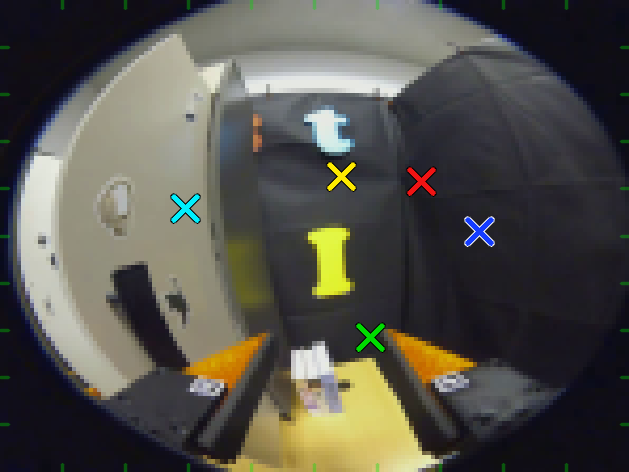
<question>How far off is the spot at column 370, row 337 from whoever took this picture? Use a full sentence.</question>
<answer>The camera is separated from the spot at column 370, row 337 by 82 cm.</answer>
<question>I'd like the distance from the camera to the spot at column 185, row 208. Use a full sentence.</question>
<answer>The spot at column 185, row 208 appears at a camera distance of 23 cm.</answer>
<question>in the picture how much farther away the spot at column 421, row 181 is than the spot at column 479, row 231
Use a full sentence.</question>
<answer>The depth offset of the spot at column 421, row 181 relative to the spot at column 479, row 231 is 23 cm.</answer>
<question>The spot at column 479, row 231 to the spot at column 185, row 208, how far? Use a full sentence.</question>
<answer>The real-world distance between the spot at column 479, row 231 and the spot at column 185, row 208 is approximately 68 cm.</answer>
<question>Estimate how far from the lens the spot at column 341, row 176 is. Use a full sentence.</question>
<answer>The spot at column 341, row 176 appears at a camera distance of 79 cm.</answer>
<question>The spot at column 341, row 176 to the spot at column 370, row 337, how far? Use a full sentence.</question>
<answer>As the crow flies, the spot at column 341, row 176 to the spot at column 370, row 337 is 80 cm.</answer>
